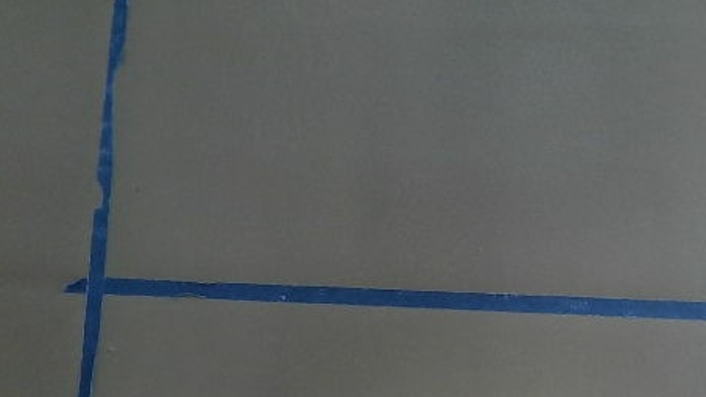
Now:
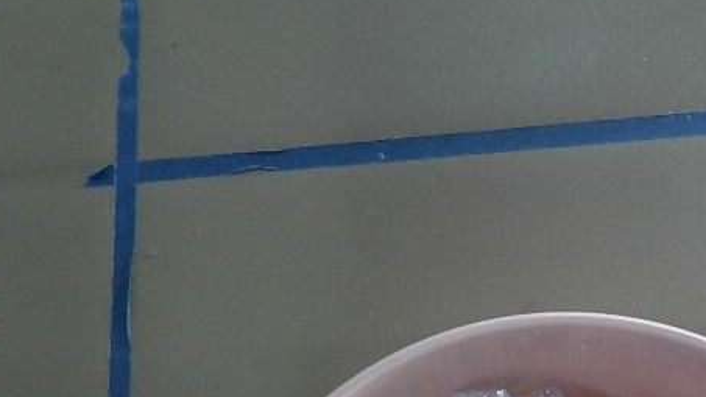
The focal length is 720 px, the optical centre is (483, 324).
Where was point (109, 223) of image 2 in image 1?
[81, 322]
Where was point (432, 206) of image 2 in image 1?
[316, 340]
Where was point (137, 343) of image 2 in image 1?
out of view
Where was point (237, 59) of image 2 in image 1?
[184, 208]
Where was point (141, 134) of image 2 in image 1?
[108, 257]
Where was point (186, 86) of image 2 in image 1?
[144, 224]
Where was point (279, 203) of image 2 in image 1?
[206, 323]
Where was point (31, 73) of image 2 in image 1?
[28, 197]
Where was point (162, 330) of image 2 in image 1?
out of view
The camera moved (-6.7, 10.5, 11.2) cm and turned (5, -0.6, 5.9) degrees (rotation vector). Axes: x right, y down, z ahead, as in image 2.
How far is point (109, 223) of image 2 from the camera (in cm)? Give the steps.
In image 1: (81, 322)
Lens distortion: small
Corrected for the turn = (81, 322) rotated by (-5, 0.6, -5.9) degrees = (94, 426)
Parallax in y = 426 - 223 = 203 px
Pixels from centre = 426 - 324 = 102 px
Depth = (focal length * move down - pixels from centre * move ahead) / parallax = (720 * 10.5 - 102 * 11.2) / 203 = (7560 - 1142.4) / 203 = 6417.6 / 203 = 31.6 cm
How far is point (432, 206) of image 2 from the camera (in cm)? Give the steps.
In image 1: (316, 340)
Lens distortion: small
Corrected for the turn = (316, 340) rotated by (-5, 0.6, -5.9) degrees = (329, 420)
Parallax in y = 420 - 206 = 214 px
Pixels from centre = 420 - 324 = 96 px
Depth = (focal length * move down - pixels from centre * move ahead) / parallax = (720 * 10.5 - 96 * 11.2) / 214 = (7560 - 1075.2) / 214 = 6484.8 / 214 = 30.3 cm
